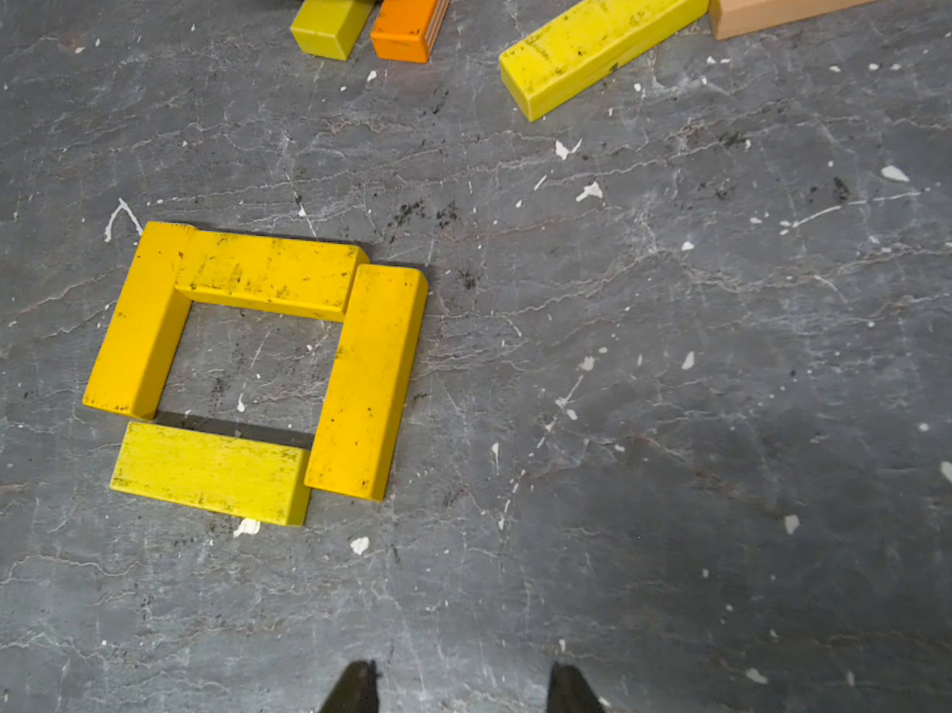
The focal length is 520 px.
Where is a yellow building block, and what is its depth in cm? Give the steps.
Position in the image: (353, 447)
Opposite edges: (343, 493), (393, 266)
Apparent size = √((393 − 343)² + (493 − 266)²) = 232 px
Physical size ≈ 8.9 cm
Distance from the camera = focal length × physical size / apparent size = 520 × 8.9 / 232 = 19.9 cm
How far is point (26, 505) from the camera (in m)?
0.248
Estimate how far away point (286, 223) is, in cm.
25.4
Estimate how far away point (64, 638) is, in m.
0.226
